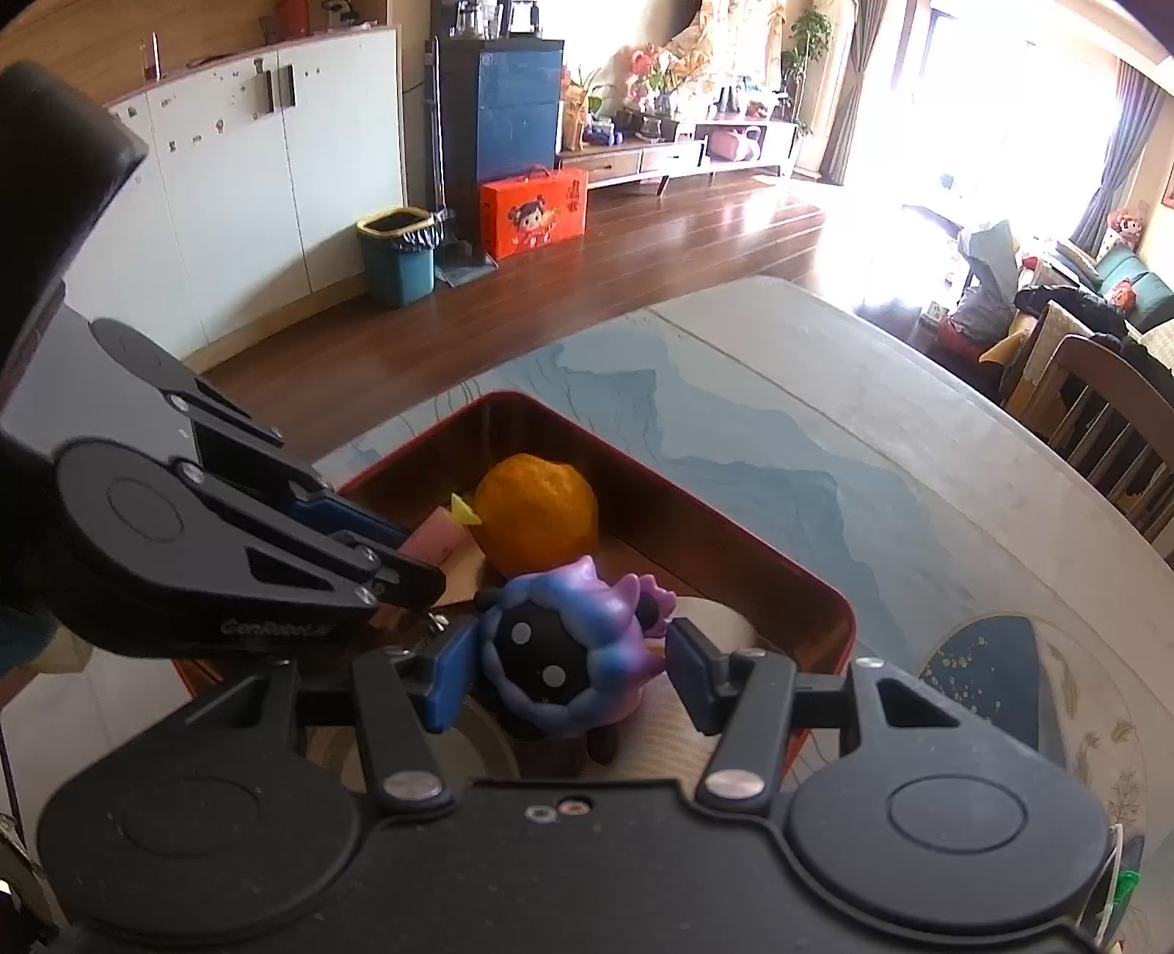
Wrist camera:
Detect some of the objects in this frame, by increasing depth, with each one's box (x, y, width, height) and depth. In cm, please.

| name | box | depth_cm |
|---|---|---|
| orange fruit | [470, 454, 128, 124] | 20.5 |
| brown tray | [341, 392, 515, 281] | 23.1 |
| white cabinet | [147, 51, 163, 290] | 104.5 |
| white cabinet | [278, 30, 126, 261] | 127.4 |
| blue trash can | [356, 207, 86, 101] | 155.3 |
| dark blue cabinet | [440, 37, 124, 206] | 160.1 |
| red box | [480, 169, 108, 92] | 196.0 |
| green potted plant | [572, 67, 41, 49] | 222.3 |
| wooden tv stand | [557, 116, 241, 79] | 234.7 |

